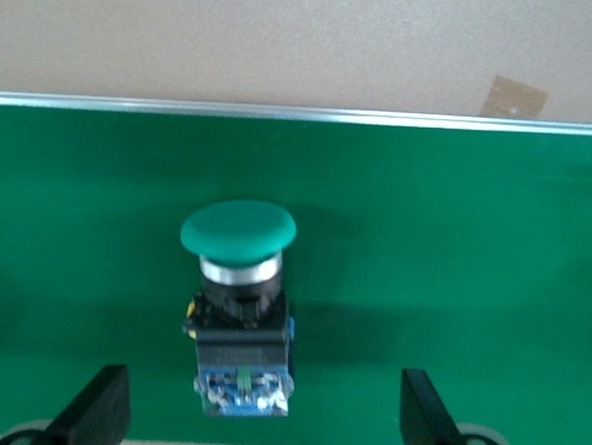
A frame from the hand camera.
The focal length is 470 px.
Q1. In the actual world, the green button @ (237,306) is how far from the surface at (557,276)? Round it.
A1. About 13 centimetres.

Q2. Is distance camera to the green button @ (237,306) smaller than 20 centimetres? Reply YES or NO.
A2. YES.

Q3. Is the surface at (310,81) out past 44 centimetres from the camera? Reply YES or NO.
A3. NO.

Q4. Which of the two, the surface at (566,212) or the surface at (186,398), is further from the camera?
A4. The surface at (186,398).

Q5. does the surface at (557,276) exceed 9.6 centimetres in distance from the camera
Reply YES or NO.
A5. YES.

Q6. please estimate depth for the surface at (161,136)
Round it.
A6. About 17 centimetres.

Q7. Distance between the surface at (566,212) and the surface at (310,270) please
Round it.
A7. About 10 centimetres.

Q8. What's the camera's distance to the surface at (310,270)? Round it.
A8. About 19 centimetres.

